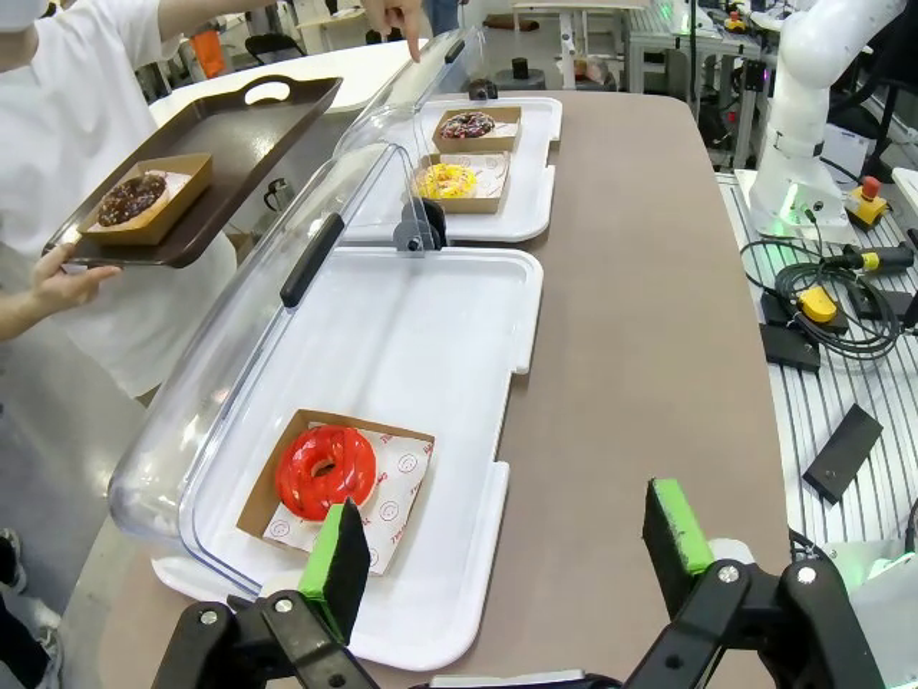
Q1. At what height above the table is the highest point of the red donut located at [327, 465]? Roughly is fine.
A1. 0.05 m

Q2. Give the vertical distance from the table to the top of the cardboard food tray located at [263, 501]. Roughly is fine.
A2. 0.03 m

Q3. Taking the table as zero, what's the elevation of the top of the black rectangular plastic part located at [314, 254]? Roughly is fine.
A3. 0.21 m

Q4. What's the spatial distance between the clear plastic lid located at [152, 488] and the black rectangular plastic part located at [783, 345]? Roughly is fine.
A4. 0.76 m

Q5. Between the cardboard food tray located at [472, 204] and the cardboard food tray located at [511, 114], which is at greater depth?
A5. the cardboard food tray located at [511, 114]

